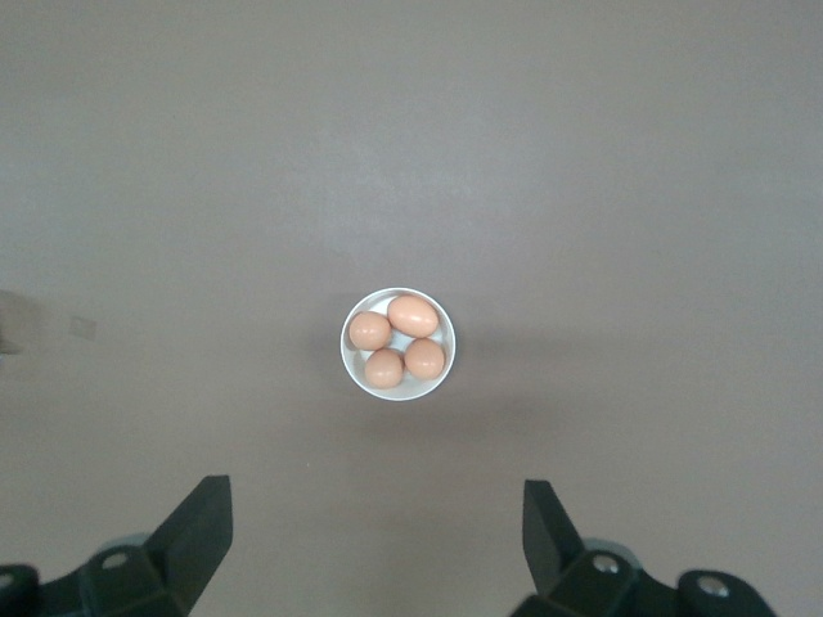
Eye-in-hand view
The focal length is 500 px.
[request] left or right for the brown egg at (425, 354)
[reply] Right.
[request] How far is the brown egg at (425, 354) in front of your fingers, counting only the gripper's forward direction? No need to be exact.
[reply] 355 mm.
